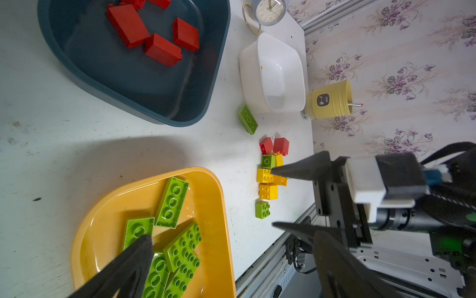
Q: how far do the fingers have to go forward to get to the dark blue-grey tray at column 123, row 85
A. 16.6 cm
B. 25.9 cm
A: A
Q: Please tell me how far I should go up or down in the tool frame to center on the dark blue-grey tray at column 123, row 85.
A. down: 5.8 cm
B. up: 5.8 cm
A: B
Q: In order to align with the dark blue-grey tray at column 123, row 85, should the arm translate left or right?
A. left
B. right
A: A
